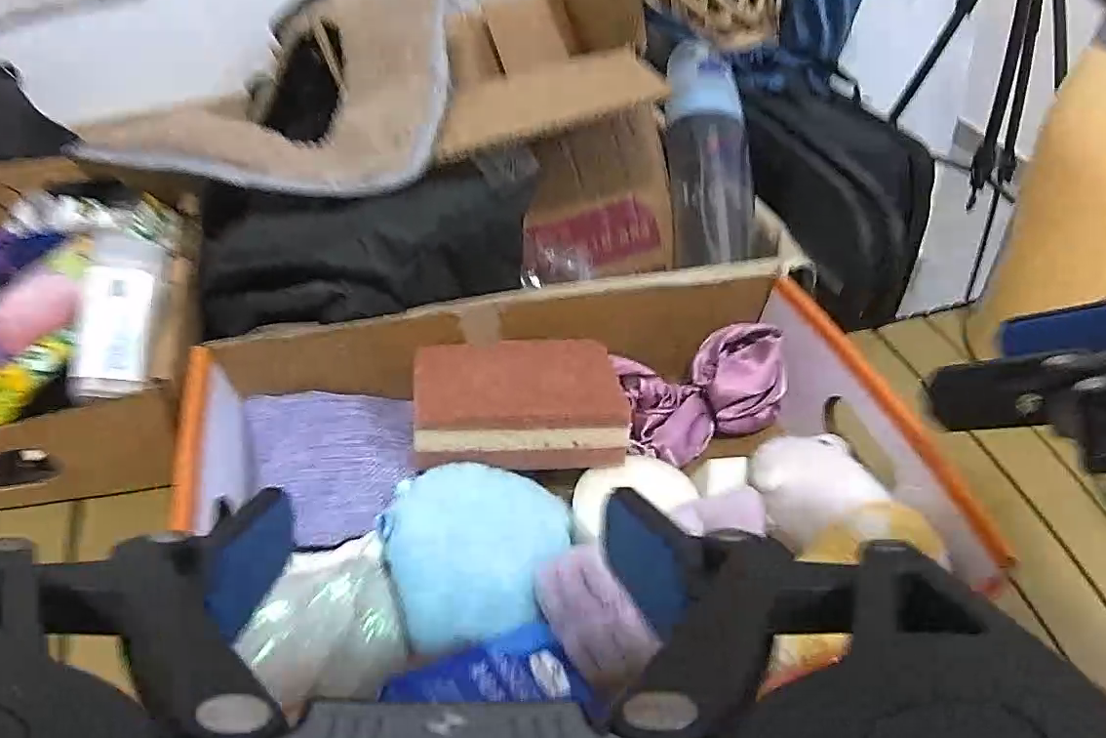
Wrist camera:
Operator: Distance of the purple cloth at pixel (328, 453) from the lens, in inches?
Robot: The purple cloth at pixel (328, 453) sits 13.3 inches from the camera.
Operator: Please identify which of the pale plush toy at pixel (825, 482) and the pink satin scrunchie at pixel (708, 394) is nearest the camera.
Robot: For the pale plush toy at pixel (825, 482) versus the pink satin scrunchie at pixel (708, 394), closer to the camera is the pale plush toy.
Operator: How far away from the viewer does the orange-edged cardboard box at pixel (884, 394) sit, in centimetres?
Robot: In this image, the depth of the orange-edged cardboard box at pixel (884, 394) is roughly 30.4 centimetres.
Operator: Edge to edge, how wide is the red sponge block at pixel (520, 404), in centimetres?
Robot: The span of the red sponge block at pixel (520, 404) from edge to edge is 9.7 centimetres.
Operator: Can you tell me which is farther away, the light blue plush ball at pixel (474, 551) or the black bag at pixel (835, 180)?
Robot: Between the light blue plush ball at pixel (474, 551) and the black bag at pixel (835, 180), the one lying at greater depth is the black bag.
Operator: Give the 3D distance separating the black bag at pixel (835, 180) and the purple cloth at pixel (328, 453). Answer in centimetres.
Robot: The distance from the black bag at pixel (835, 180) to the purple cloth at pixel (328, 453) is 39.3 centimetres.
